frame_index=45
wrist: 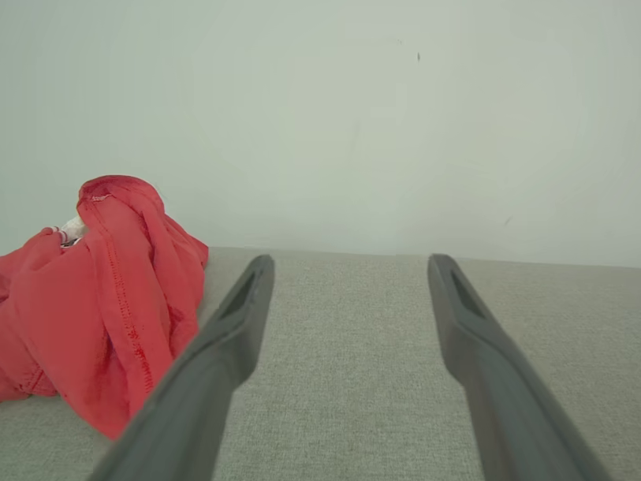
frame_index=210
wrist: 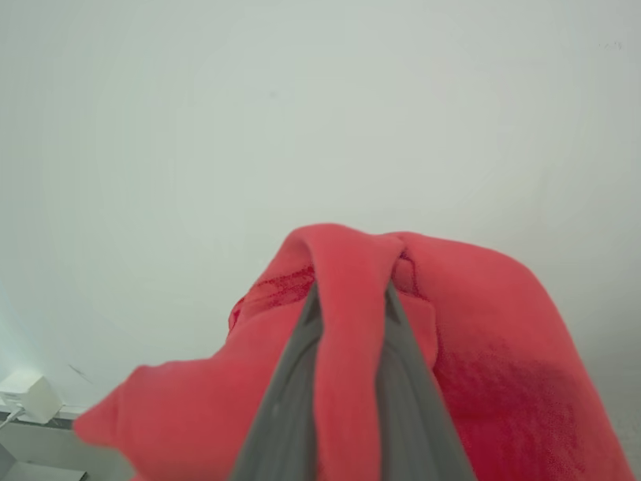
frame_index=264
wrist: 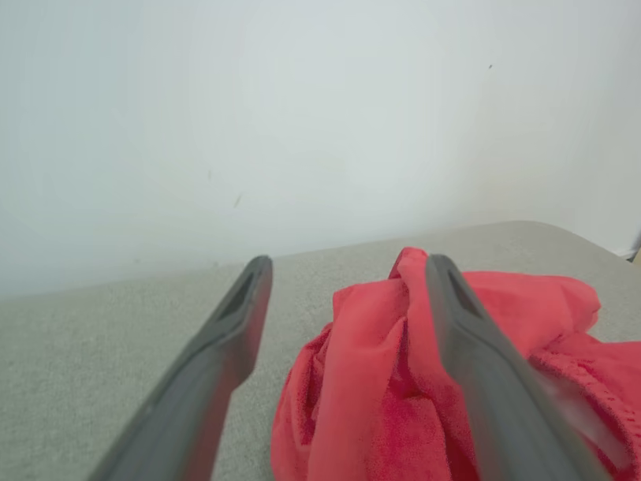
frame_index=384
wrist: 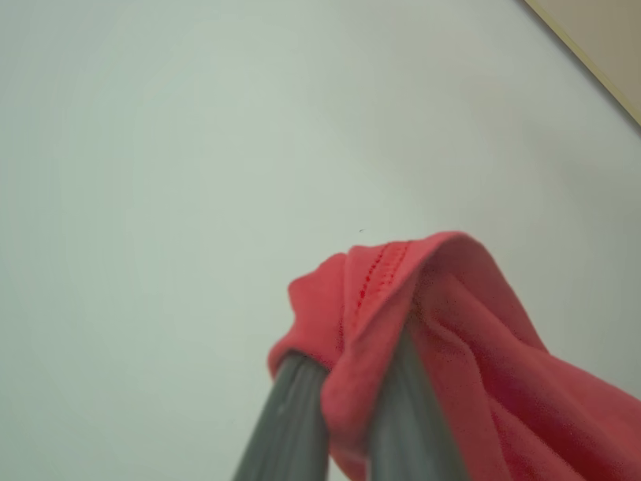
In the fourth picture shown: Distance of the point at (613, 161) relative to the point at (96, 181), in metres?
0.610
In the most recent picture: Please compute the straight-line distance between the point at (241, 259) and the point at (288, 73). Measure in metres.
0.226
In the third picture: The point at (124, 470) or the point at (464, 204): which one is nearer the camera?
point at (124, 470)
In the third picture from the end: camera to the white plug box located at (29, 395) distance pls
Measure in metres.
0.749
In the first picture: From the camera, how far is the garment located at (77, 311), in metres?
0.256
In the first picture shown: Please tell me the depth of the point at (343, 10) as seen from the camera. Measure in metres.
0.512
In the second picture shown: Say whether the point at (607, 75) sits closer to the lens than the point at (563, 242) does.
yes
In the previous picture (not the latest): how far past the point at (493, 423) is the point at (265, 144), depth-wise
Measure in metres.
0.392
